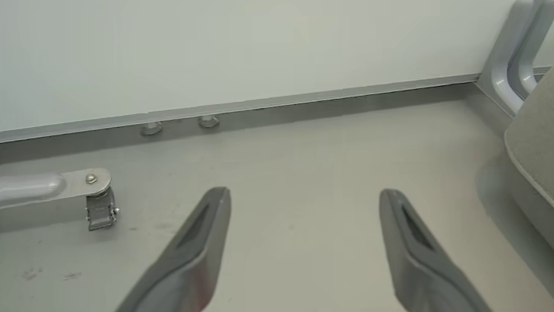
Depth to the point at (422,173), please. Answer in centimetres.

About 64.0 cm

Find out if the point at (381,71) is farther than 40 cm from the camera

Yep

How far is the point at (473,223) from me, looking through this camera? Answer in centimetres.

About 56.7 cm

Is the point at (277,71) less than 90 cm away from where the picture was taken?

Yep

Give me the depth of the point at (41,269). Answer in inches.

About 19.3 in

